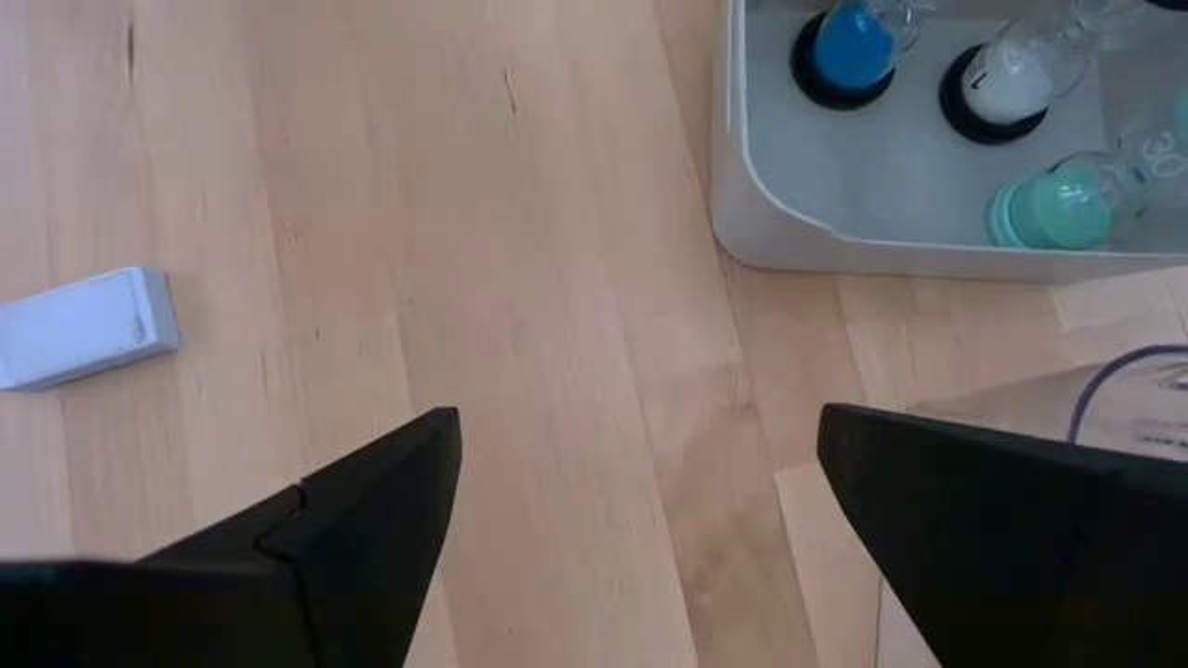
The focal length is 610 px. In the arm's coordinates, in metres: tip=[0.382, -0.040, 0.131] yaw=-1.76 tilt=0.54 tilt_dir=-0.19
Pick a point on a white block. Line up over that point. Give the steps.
White block: at (93, 325)
Spot straight below the gripper: (616, 441)
Offset right in the image: about -0.208 m
Offset up in the image: about 0.044 m
Image right, in the arm's axes = (cos(yaw), sin(yaw)) = (cos(-1.76), sin(-1.76)) = (-0.188, -0.982)
Image up, in the arm's axes = (-sin(yaw), cos(yaw)) = (0.982, -0.188)
Move = offset right * image right + offset up * image up = -0.208 * (-0.188, -0.982) + 0.044 * (0.982, -0.188) = (0.082, 0.196) m
Goal = tip + move = (0.382, -0.040) + (0.082, 0.196) = (0.464, 0.156) m
Distance to move = sqrt(0.082^2 + 0.196^2) = 0.212 m
Already lined up (within 0.02 m)? 0.212 >= 0.02, so no
